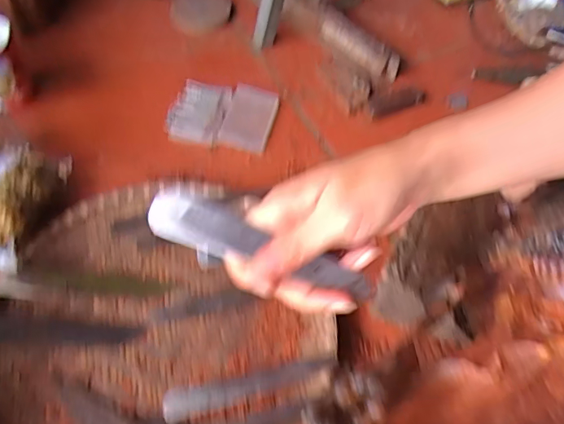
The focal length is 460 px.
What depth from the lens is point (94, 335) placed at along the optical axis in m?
0.454

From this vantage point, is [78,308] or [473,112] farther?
[78,308]

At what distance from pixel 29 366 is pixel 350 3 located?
0.702 m

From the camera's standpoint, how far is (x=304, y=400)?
1.299 ft

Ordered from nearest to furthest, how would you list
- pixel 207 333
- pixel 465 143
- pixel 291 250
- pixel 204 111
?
pixel 291 250 < pixel 465 143 < pixel 207 333 < pixel 204 111

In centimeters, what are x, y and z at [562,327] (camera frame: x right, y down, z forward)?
(17.4, 7.1, 27.9)

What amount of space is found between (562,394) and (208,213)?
219mm

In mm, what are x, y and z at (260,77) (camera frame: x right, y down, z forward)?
(-34, -222, 768)

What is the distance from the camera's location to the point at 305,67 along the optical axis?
76.8cm

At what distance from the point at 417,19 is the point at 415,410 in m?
0.728

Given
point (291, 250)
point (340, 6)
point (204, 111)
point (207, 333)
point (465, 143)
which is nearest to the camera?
point (291, 250)

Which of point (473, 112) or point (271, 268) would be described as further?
point (473, 112)

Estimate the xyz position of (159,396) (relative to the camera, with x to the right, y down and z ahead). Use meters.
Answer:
(-0.112, 0.169, 0.420)

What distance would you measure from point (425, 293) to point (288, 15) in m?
0.515

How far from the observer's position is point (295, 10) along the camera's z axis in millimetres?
734

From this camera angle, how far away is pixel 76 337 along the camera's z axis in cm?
45.2

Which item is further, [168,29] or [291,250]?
[168,29]

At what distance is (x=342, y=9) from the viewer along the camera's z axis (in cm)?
74.4

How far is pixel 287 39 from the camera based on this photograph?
2.486ft

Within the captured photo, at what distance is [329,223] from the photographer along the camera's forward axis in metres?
0.247

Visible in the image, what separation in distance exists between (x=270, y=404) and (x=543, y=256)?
251 mm

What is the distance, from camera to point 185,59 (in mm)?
780

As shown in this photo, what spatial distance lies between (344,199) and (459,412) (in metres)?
0.126
